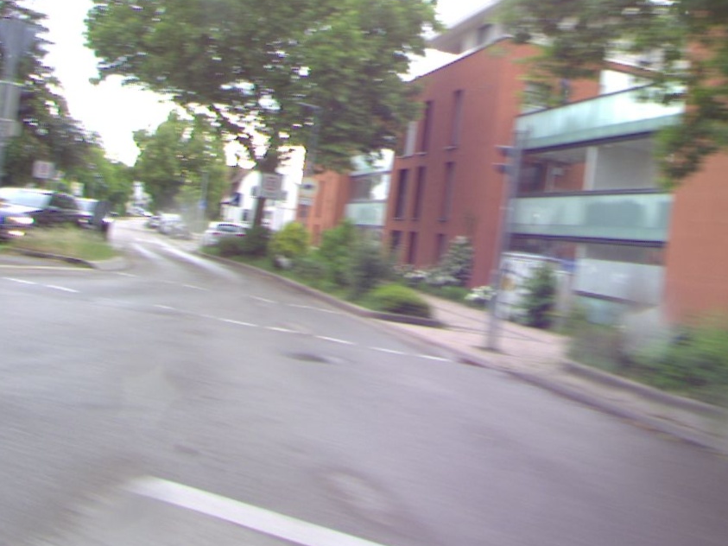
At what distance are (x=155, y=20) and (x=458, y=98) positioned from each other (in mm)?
12134

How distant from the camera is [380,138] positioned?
33.3m

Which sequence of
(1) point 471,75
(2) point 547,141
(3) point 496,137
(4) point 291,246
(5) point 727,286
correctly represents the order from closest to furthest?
(5) point 727,286
(4) point 291,246
(2) point 547,141
(3) point 496,137
(1) point 471,75

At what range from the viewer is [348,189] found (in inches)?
2100

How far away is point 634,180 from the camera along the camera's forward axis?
83.7 ft

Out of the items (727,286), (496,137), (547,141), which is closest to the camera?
(727,286)

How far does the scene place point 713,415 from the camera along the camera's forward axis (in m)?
7.45

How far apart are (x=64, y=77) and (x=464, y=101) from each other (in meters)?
26.9

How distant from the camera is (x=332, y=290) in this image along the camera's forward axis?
20222 millimetres

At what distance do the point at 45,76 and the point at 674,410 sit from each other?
4558 cm

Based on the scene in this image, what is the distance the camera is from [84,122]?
5023 cm

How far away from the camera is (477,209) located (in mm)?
31314

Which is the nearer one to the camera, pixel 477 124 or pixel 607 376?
pixel 607 376

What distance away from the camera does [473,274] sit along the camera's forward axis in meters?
31.0

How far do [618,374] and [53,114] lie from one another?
144 feet

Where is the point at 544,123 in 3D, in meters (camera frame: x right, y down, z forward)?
(6.14, -4.85, 28.25)

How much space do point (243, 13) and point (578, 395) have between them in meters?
23.4

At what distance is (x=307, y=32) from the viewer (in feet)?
92.7

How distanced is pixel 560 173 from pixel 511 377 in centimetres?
2238

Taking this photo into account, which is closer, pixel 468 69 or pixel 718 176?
pixel 718 176

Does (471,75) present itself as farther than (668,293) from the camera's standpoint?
Yes

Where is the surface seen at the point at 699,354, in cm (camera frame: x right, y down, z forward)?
(316, 75, 781)

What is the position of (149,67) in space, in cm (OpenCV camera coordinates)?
(-756, -706, 3095)
